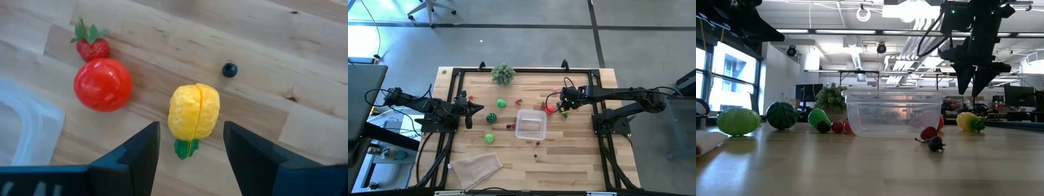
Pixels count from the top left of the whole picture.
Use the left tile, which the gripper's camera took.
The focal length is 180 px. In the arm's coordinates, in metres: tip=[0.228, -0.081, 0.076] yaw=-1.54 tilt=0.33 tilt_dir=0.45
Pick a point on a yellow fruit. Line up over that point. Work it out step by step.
Yellow fruit: at (194, 112)
Spot straight below the gripper: (197, 116)
Offset right in the picture ≈ -0.002 m
Offset up in the picture ≈ 0.004 m
Picture right, in the arm's axes = (cos(yaw), sin(yaw)) = (cos(-1.54), sin(-1.54)) = (0.031, -1.000)
Picture up, in the arm's axes = (-sin(yaw), cos(yaw)) = (1.000, 0.031)
Move = offset right × picture right + offset up × picture up = -0.002 × (0.031, -1.000) + 0.004 × (1.000, 0.031) = (0.004, 0.002) m
New position = tip + move = (0.228, -0.081) + (0.004, 0.002) = (0.232, -0.079) m
Length of the move = √(0.004² + 0.002²) = 0.004 m
Already lined up (within 0.02 m)? 0.004 < 0.02, so yes
